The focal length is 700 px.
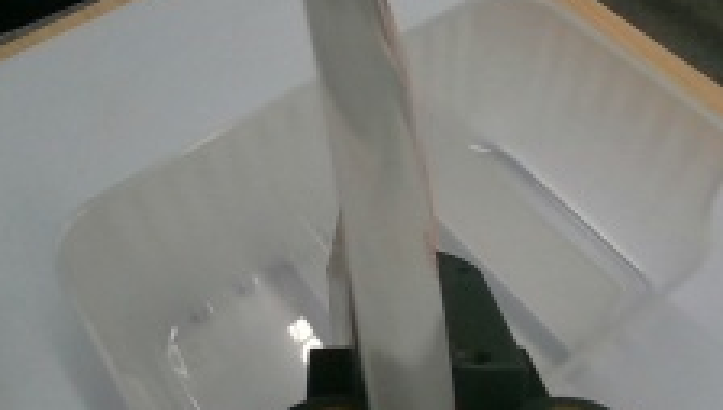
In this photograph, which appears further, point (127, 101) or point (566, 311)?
point (127, 101)

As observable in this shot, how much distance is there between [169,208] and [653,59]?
1.028 ft

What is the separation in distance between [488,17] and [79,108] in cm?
24.3

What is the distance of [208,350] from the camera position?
31.8 cm

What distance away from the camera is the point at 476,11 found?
320 millimetres

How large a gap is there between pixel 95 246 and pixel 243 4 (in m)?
0.251

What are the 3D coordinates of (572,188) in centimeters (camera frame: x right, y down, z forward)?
(10.4, -0.7, 35.1)

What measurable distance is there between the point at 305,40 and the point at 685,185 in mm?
245

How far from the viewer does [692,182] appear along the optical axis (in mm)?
289

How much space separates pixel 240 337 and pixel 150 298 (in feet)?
0.150

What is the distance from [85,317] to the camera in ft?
0.785

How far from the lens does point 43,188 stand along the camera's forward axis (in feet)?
1.248

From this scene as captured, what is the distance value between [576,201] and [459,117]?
0.072 metres

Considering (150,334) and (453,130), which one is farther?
(453,130)

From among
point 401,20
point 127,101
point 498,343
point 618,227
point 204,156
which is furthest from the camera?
point 401,20

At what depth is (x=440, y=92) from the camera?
34.2 cm

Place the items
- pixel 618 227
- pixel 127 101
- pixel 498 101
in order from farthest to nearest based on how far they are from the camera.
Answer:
pixel 127 101 > pixel 498 101 > pixel 618 227

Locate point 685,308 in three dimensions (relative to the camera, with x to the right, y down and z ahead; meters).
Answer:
(0.150, 0.048, 0.323)

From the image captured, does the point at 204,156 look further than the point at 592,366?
No

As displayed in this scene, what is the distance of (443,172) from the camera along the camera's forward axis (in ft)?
1.191

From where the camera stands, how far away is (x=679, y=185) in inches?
11.60

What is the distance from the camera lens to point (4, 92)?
0.427 metres

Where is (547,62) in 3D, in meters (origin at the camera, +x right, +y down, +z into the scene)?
(0.084, -0.064, 0.328)
